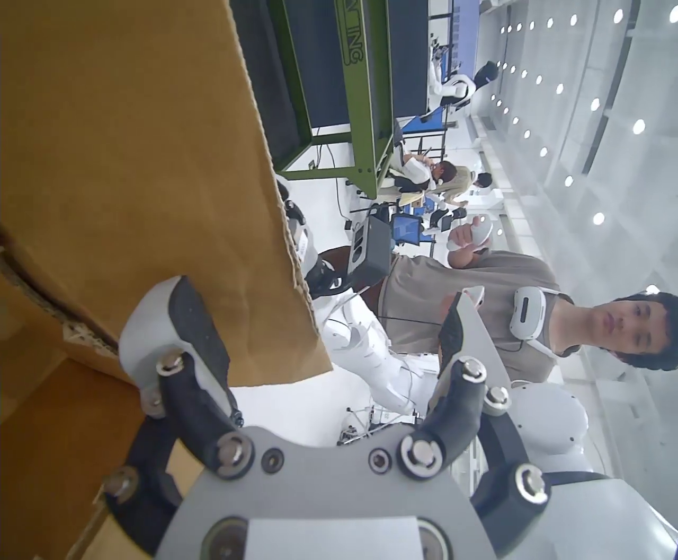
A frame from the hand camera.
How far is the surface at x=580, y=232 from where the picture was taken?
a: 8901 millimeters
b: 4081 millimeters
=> b
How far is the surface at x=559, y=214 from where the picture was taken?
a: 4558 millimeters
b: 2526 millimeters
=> a
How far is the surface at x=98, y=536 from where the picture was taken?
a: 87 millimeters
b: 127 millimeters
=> b
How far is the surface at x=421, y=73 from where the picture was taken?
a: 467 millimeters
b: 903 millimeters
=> b
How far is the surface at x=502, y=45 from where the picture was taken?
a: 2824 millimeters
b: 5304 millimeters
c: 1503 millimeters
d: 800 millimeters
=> b
